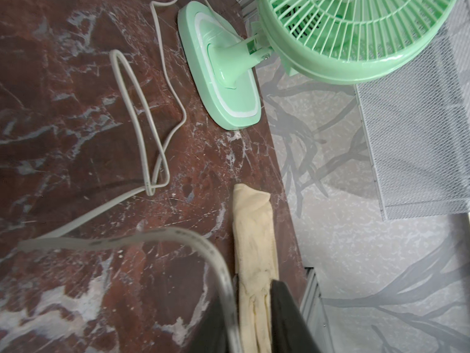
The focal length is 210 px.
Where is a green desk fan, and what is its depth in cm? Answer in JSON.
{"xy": [342, 38], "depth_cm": 21.6}
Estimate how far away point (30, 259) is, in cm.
12.9
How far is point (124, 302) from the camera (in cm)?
17.0
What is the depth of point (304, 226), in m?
0.61
